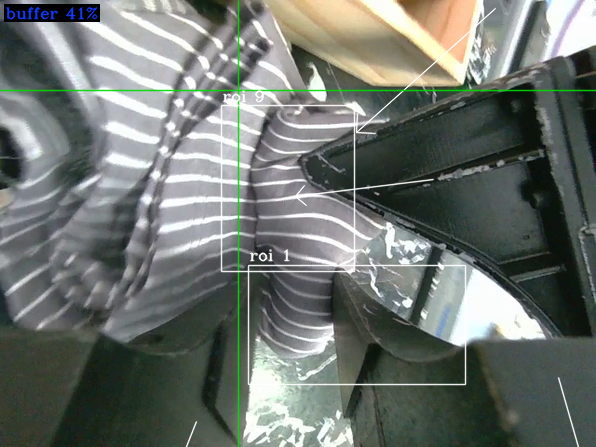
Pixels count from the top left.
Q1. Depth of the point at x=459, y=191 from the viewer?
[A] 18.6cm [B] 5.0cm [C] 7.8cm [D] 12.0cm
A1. [D]

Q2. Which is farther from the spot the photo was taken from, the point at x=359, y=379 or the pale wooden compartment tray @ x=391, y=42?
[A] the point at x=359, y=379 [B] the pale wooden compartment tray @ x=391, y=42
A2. [B]

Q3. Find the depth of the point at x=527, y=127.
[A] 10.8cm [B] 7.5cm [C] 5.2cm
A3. [A]

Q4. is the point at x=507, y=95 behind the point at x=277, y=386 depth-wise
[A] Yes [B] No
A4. [B]

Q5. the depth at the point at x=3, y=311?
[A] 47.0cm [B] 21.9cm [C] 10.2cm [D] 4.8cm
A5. [C]

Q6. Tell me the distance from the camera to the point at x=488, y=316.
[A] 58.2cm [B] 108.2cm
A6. [A]

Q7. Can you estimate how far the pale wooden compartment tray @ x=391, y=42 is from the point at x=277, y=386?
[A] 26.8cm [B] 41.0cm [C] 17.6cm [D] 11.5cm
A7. [C]

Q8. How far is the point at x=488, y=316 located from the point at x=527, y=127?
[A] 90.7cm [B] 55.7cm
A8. [B]

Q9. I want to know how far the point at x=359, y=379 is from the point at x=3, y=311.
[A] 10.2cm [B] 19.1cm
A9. [A]

